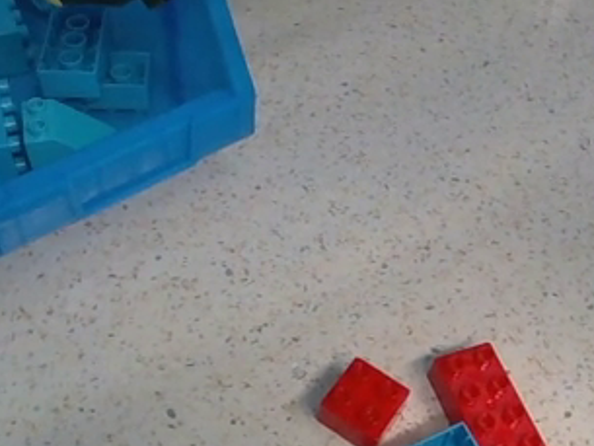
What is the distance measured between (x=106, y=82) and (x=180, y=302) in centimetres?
14.6

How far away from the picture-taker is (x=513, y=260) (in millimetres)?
431

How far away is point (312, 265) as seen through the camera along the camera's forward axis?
0.421 metres

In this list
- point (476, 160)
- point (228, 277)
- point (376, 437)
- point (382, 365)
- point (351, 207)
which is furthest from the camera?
point (476, 160)

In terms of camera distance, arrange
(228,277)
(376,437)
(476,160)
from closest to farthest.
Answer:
(376,437) → (228,277) → (476,160)

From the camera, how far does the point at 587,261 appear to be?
43.3 centimetres

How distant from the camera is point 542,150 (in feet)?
1.603

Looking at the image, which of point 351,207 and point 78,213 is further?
point 351,207

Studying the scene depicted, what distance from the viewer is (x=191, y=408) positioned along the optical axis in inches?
14.39

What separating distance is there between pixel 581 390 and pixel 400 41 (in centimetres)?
28.6

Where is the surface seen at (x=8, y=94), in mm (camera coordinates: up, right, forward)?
(73, -163, 451)

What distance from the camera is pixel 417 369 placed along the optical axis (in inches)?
15.10

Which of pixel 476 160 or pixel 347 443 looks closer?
pixel 347 443

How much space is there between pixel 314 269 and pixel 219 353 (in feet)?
0.236

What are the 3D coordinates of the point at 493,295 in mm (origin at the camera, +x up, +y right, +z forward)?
(-40, 110, 415)

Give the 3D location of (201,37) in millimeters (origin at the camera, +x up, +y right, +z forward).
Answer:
(100, -51, 419)

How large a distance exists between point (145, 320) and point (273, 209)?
0.100m

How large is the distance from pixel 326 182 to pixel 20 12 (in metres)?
0.233

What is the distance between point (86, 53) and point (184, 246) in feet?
0.424

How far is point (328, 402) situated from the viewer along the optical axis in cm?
34.9

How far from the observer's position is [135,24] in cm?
47.5

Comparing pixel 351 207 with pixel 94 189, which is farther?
pixel 351 207

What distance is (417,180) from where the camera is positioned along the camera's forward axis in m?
0.466
